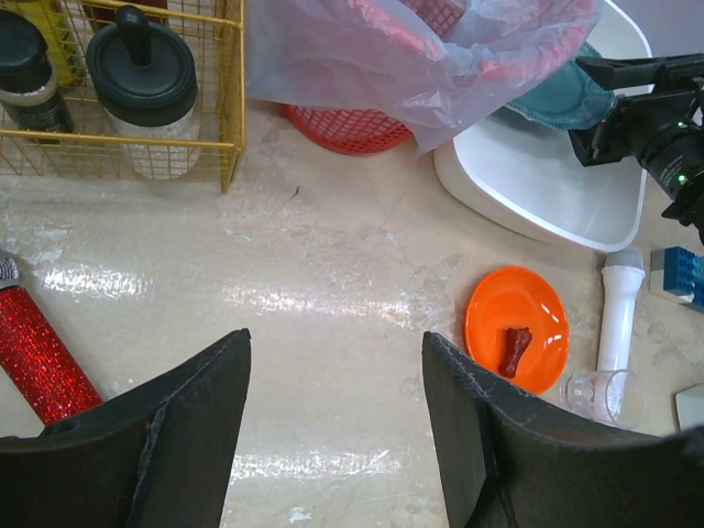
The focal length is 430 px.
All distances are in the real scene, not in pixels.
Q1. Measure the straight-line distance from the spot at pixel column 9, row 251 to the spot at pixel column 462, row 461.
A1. 15.8 inches

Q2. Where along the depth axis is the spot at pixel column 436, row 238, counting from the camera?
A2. 19.6 inches

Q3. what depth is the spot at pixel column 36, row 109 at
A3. 11.2 inches

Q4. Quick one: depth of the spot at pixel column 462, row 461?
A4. 3.7 inches

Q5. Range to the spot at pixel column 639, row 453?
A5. 1.6 inches

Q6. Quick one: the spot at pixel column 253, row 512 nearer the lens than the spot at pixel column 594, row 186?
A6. Yes

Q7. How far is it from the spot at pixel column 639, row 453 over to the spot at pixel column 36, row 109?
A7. 14.4 inches

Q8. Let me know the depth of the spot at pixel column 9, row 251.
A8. 13.6 inches

